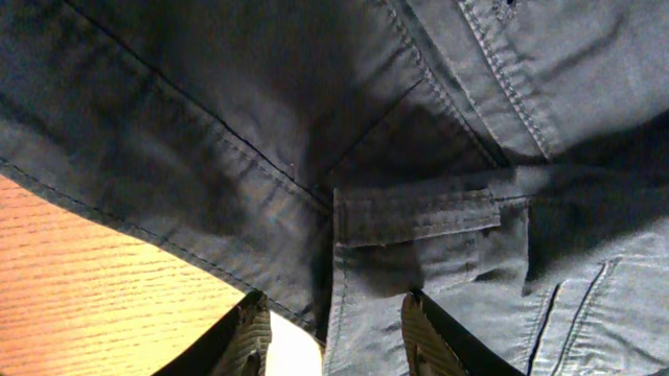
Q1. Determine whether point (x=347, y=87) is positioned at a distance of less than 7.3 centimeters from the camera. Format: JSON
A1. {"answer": false}

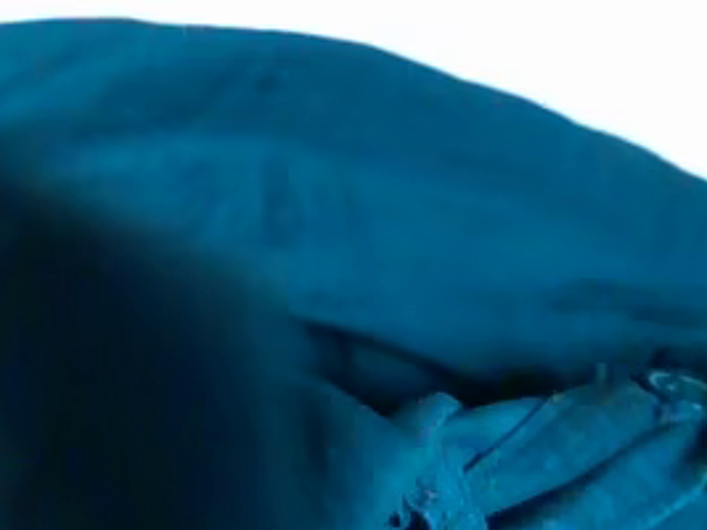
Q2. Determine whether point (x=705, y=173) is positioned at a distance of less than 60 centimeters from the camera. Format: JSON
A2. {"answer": false}

